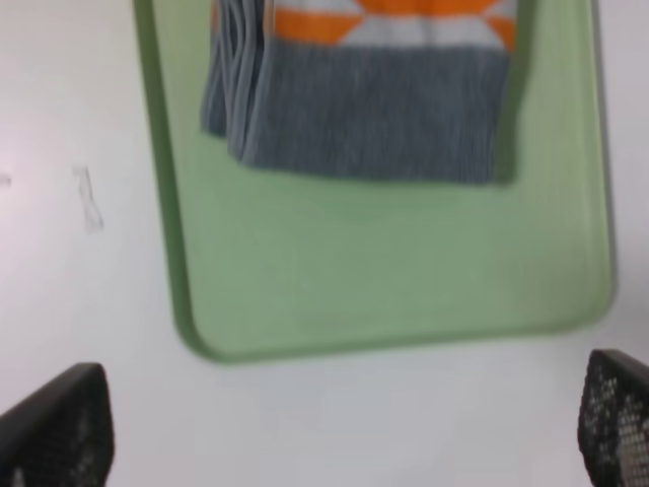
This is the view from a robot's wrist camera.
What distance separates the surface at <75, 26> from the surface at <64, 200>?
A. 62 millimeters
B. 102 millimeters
B
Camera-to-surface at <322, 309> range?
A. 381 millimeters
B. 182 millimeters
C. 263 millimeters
A
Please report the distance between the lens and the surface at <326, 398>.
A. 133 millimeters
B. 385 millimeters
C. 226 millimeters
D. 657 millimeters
B
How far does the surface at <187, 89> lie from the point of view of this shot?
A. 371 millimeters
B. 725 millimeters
A
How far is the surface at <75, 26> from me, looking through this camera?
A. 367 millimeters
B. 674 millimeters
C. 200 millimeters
A
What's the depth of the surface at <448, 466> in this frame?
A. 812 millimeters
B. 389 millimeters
B
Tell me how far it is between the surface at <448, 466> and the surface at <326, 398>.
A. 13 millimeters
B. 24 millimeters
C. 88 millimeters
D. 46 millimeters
C
